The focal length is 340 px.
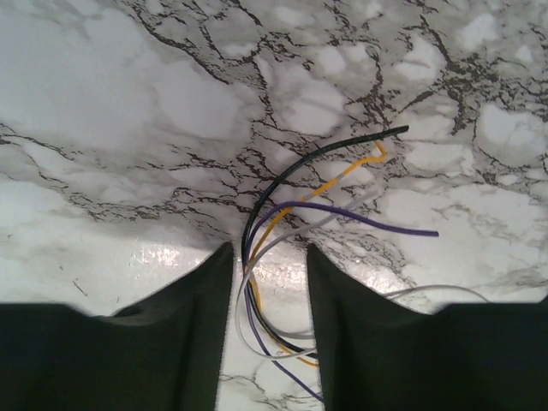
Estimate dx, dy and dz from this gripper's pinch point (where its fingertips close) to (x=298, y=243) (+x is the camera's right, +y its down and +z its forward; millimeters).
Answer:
(17, -1, 4)

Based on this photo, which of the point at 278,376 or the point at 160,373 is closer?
the point at 160,373

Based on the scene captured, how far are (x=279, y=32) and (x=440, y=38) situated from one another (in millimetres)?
61

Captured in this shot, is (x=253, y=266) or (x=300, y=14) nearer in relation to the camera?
(x=300, y=14)

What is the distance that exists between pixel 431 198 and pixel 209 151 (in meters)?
0.10

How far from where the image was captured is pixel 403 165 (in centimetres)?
14.4

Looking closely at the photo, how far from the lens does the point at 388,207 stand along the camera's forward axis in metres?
0.15

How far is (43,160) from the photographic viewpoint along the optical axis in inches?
4.95

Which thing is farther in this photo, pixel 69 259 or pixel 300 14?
pixel 69 259

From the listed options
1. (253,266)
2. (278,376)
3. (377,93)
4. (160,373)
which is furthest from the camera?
(278,376)

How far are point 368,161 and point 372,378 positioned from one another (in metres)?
0.10

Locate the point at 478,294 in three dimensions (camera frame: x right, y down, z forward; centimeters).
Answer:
(11.1, 4.8, 18.1)

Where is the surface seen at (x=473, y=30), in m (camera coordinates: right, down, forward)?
(0.076, -0.067, 0.126)

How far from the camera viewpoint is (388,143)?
14.0 cm

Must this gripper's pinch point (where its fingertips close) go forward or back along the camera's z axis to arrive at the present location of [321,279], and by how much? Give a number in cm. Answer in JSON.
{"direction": "back", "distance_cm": 2.7}

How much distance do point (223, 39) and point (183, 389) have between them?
0.11 meters

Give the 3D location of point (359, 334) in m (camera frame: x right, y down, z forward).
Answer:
(0.018, 0.027, 0.072)

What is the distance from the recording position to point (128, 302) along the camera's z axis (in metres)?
0.15

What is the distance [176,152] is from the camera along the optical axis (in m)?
0.13

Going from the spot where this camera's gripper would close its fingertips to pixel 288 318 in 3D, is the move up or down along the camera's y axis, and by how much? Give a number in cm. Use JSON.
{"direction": "down", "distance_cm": 3.9}

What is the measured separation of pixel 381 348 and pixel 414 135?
0.349 feet

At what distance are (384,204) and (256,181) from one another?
0.192 feet

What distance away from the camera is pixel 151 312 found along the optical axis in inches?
2.89

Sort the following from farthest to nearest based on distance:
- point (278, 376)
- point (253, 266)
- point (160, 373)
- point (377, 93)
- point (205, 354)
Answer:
point (278, 376), point (253, 266), point (377, 93), point (205, 354), point (160, 373)

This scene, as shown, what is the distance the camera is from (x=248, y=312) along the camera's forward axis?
0.541 ft

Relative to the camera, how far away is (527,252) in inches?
6.80

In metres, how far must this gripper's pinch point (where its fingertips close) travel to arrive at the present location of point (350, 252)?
0.04
